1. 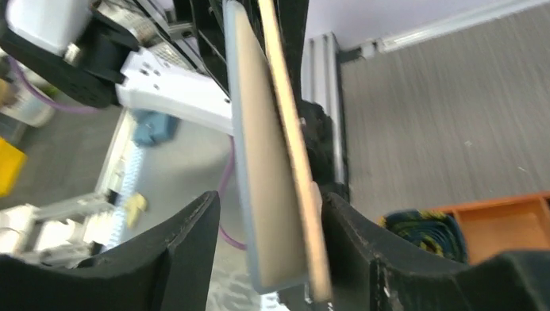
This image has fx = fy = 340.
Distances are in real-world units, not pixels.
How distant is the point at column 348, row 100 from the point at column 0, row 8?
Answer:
20.9 inches
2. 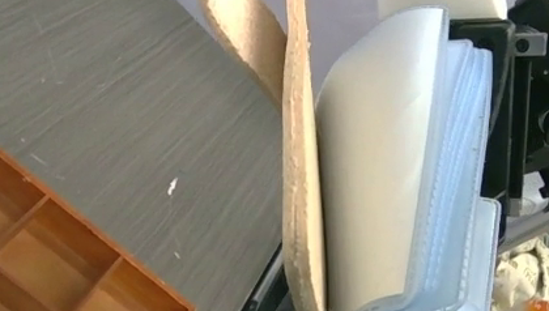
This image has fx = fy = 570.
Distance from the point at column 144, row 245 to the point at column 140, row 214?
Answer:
1.4 inches
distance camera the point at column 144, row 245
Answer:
24.2 inches
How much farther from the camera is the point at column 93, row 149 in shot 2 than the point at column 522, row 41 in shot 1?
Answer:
5.6 inches
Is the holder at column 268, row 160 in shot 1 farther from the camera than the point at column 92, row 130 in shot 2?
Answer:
No
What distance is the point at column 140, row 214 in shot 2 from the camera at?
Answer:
24.9 inches
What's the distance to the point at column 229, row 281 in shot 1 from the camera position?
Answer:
20.7 inches
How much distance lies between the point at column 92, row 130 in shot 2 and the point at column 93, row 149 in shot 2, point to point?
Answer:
1.0 inches
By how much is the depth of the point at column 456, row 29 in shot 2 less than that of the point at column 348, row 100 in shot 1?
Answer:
14.1 inches
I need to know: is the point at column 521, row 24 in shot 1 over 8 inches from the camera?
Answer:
Yes
